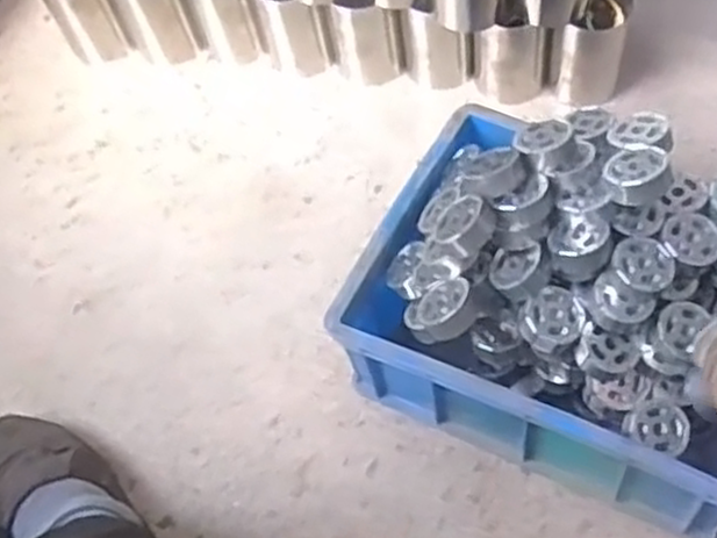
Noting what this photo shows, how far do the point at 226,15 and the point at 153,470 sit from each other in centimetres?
55.2

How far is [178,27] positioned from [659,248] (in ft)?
2.277

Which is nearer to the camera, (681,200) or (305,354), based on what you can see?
(681,200)

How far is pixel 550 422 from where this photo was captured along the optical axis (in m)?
0.709

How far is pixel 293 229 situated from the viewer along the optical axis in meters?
0.997

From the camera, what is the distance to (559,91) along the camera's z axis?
103.8 cm

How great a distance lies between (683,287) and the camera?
705 millimetres

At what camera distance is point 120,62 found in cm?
115.9

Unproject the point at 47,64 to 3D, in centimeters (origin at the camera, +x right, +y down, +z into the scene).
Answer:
(-39.6, -26.4, 115.8)

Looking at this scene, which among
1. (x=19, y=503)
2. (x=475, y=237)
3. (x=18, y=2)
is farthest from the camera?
(x=18, y=2)

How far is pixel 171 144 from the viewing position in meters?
1.086

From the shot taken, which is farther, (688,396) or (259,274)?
(259,274)

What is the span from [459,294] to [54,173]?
0.603m

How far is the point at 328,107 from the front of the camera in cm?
109.9

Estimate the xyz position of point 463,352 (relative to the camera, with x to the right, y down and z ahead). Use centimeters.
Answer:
(10.4, 8.2, 83.3)

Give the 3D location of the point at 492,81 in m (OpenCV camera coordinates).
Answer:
(0.168, -0.232, 1.050)

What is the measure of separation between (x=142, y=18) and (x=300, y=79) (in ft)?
0.670

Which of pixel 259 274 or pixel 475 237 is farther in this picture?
pixel 259 274

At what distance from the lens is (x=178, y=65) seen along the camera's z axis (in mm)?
1149

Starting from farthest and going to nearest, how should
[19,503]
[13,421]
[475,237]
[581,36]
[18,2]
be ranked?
[18,2] > [581,36] > [13,421] > [19,503] > [475,237]

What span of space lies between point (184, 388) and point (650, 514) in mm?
488

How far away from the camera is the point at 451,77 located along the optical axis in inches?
42.32

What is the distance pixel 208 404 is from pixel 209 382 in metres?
0.025
